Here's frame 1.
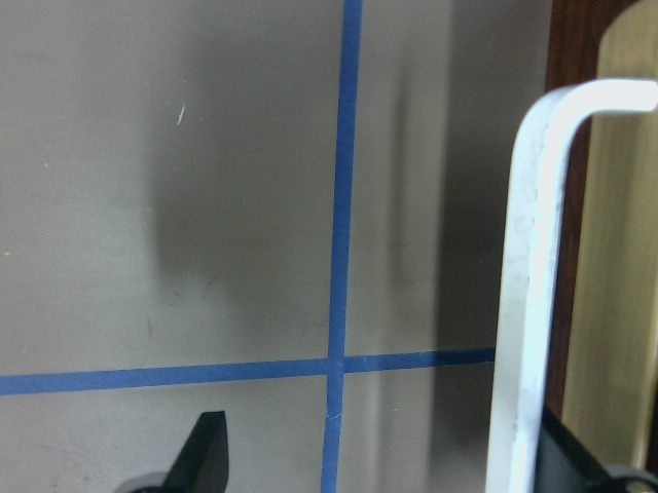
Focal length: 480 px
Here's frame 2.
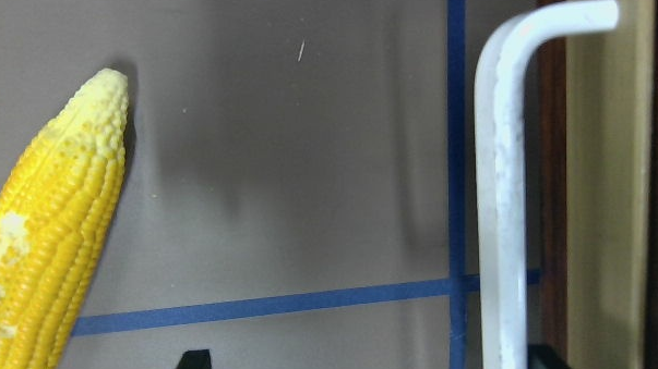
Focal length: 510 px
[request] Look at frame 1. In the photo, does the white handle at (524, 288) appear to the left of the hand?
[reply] No.
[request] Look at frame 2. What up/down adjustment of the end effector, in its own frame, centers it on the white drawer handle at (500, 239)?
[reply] Just 45 mm up.
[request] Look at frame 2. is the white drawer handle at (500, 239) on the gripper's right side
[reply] Yes.
